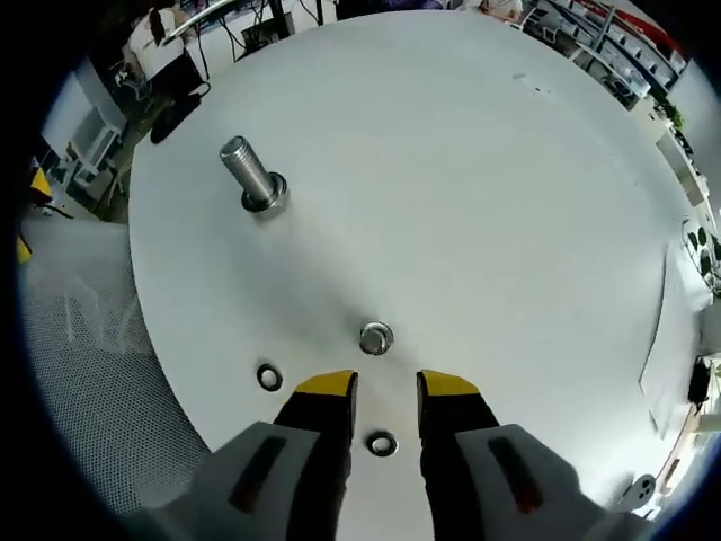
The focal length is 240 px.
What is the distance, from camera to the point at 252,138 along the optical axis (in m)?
0.195

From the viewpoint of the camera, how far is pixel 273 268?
0.154 m

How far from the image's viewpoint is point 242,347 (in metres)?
0.138

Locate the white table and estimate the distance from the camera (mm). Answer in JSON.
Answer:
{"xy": [473, 192], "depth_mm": 170}

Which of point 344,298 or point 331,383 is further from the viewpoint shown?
point 344,298

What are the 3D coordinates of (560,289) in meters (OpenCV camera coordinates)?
(0.144, 0.016, 0.147)

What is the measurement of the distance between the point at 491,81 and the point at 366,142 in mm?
236

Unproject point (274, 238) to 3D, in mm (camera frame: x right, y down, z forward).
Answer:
(-75, -22, 160)

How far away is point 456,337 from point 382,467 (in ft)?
0.332

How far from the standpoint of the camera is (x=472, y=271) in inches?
5.99

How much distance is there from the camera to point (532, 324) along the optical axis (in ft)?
0.461

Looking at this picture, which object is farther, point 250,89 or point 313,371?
point 250,89

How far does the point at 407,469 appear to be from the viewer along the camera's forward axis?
0.374 ft

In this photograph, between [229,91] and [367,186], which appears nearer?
[367,186]

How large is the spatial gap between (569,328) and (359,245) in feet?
0.576

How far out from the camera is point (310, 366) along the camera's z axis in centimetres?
13.6

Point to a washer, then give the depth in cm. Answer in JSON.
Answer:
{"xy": [382, 444], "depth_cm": 12.0}

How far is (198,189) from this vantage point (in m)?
0.179

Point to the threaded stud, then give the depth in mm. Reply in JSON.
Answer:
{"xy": [255, 178], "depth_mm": 129}

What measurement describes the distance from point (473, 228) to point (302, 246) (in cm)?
12.2
